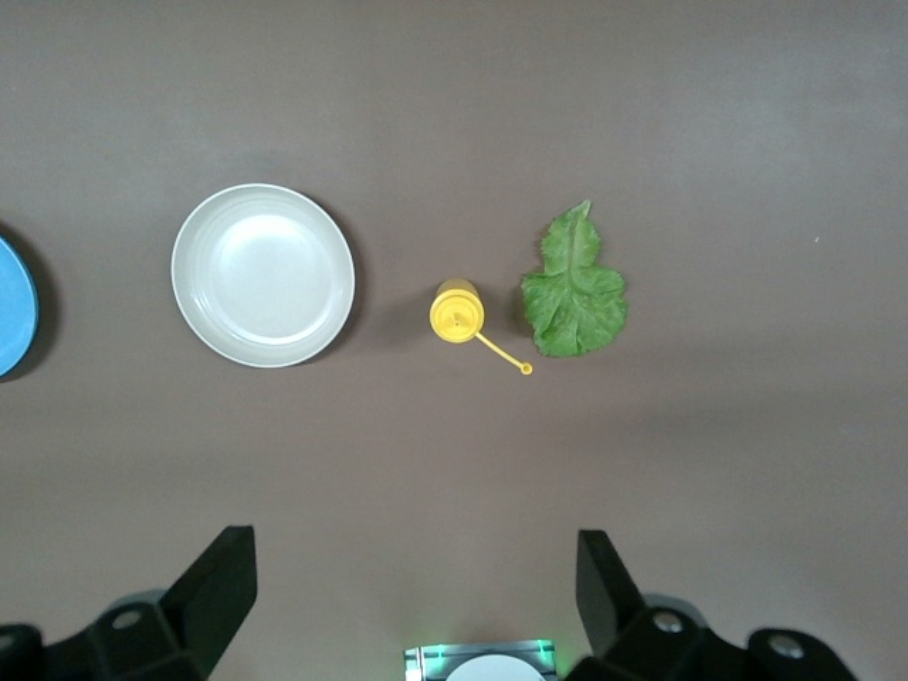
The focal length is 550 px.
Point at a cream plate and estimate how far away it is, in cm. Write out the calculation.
Pixel: (263, 277)
Opposite edges: (172, 275), (353, 275)
Apparent size = 353 − 172 = 181 px
Real size ≈ 19.7 cm
Depth = focal length × real size / apparent size = 550 × 19.7 / 181 = 59.9 cm
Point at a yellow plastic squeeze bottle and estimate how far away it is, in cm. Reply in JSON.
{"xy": [458, 312], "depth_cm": 46.9}
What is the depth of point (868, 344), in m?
0.63
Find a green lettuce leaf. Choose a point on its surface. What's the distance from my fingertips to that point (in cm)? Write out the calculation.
Where the fingertips would meet: pixel (421, 542), depth ≈ 16.4 cm
Green lettuce leaf: pixel (575, 305), depth ≈ 60.8 cm
Forward = object depth − fingertip depth = 60.8 − 16.4 = 44.4 cm
Right of the fingertips ≈ 14.1 cm
Down from the fingertips ≈ -10.1 cm
Straight-line distance = √(forward² + right² + down²) = √(44.4² + 14.1² + (-10.1)²) = 47.7 cm
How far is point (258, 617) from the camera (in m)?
0.71
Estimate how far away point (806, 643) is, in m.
0.10
